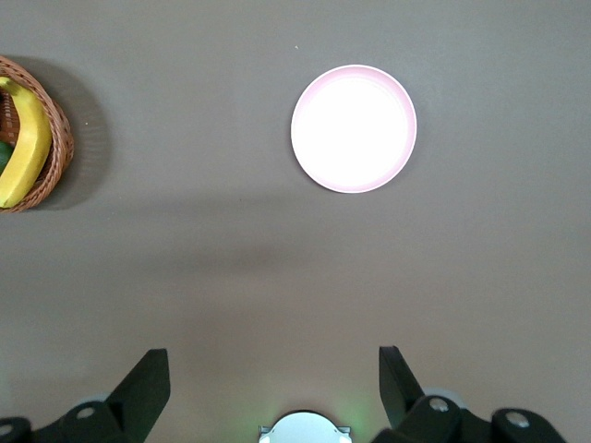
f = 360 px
Operator: the depth at the pink plate? Tell me briefly.
Robot: Around 0.575 metres.
Operator: Please determine how far apart the pink plate at (x=355, y=129) and the banana at (x=26, y=139) are. Tell me briefly.
Robot: Around 0.518 metres, point to point.
Operator: The pink plate — how wide is it in reality? Answer in a sentence.
Robot: It's about 0.199 metres across.
Operator: How far does the banana lie from the point of view of this shot? Tell me briefly.
Robot: Looks like 0.554 metres.
